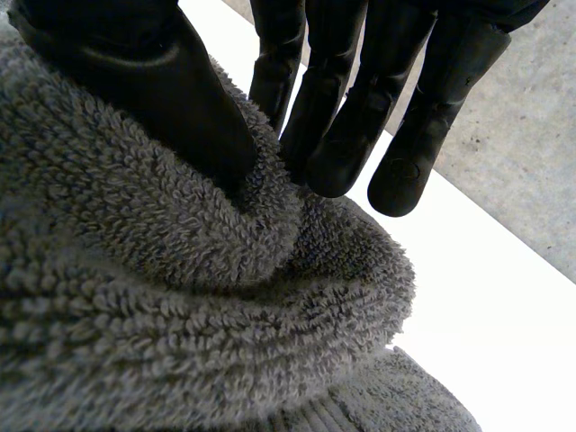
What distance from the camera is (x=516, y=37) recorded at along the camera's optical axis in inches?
20.19

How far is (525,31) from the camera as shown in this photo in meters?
0.505

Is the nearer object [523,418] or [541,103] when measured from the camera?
[523,418]

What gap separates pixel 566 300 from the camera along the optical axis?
0.477 meters

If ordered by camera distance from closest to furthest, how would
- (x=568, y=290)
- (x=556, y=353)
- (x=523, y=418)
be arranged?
(x=523, y=418) < (x=556, y=353) < (x=568, y=290)

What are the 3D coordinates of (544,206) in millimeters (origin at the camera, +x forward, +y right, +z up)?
(535, 395, 10)

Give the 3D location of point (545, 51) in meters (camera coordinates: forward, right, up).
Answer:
(0.497, 0.369, 0.228)

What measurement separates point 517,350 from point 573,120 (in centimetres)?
34.9

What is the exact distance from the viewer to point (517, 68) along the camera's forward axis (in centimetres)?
52.0

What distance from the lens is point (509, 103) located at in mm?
533

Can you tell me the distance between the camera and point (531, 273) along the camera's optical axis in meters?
0.485

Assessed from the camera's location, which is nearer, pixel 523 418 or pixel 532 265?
pixel 523 418

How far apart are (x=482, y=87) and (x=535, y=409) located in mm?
447

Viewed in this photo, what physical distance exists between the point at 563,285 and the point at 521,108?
0.266m

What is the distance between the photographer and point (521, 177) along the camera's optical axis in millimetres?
544

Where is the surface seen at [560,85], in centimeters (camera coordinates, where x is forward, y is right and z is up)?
(49.5, 38.8, 18.1)

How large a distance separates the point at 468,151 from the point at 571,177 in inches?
5.64

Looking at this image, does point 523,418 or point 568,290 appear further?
point 568,290

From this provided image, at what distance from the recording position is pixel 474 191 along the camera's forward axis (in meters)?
0.585

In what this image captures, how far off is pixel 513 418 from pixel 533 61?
47.5 centimetres

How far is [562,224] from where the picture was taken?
1.728 ft

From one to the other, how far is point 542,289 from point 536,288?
0.039 ft

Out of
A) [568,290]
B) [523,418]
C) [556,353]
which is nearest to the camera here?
[523,418]
